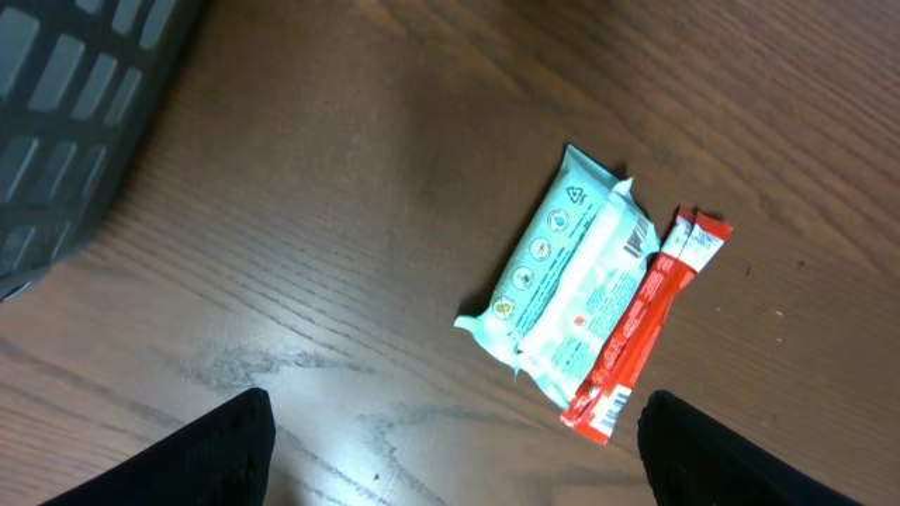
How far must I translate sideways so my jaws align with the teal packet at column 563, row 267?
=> right 61 mm
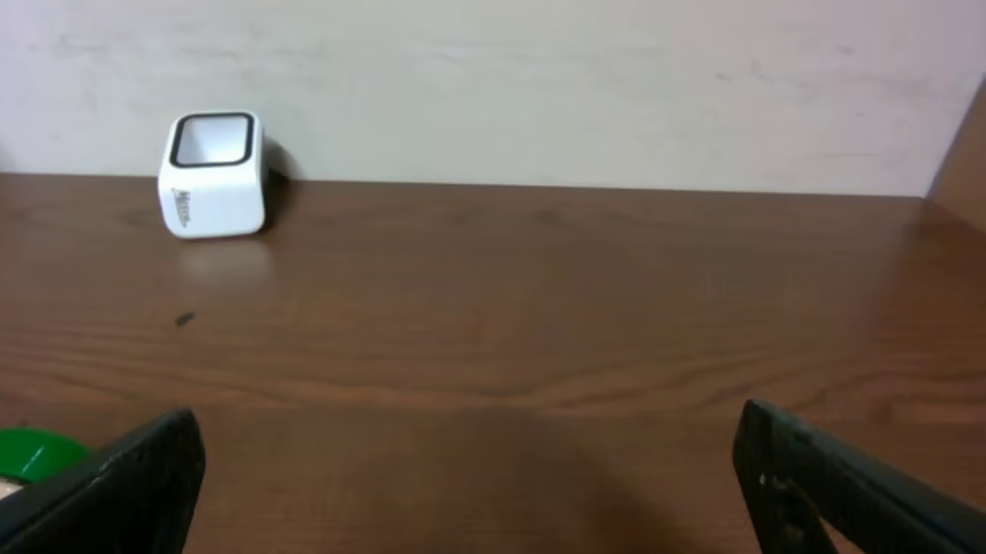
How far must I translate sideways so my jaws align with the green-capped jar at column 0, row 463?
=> left 181 mm
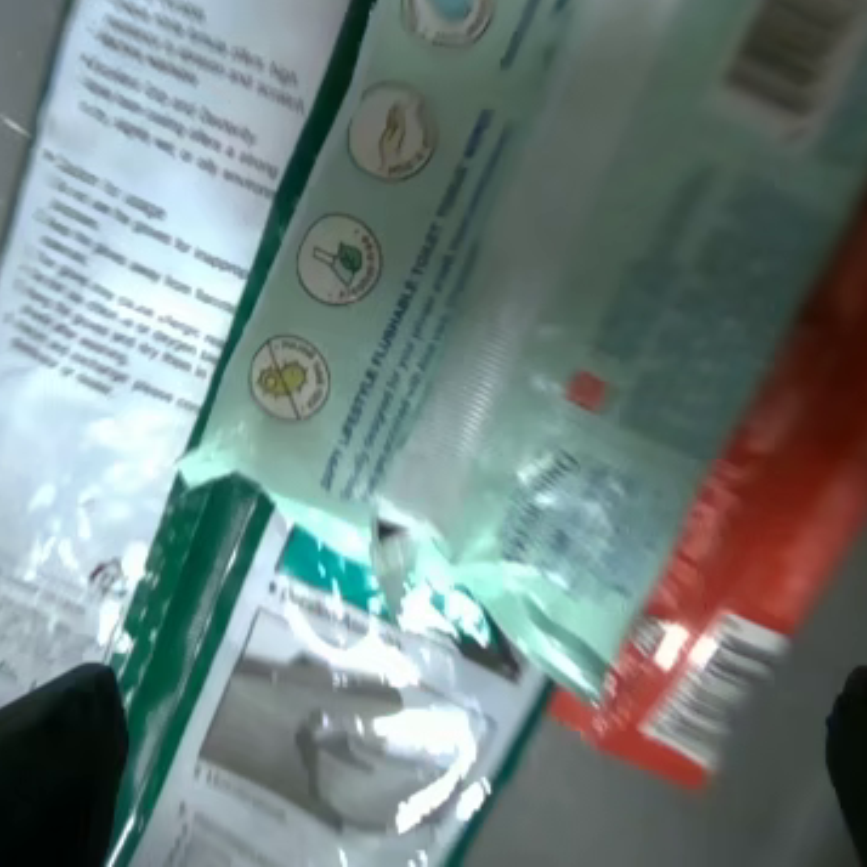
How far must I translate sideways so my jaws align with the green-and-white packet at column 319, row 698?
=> left 29 mm
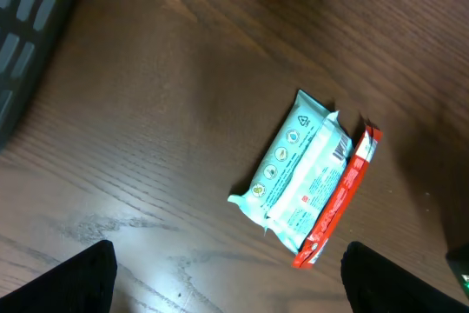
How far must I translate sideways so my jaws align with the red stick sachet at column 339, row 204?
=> right 106 mm
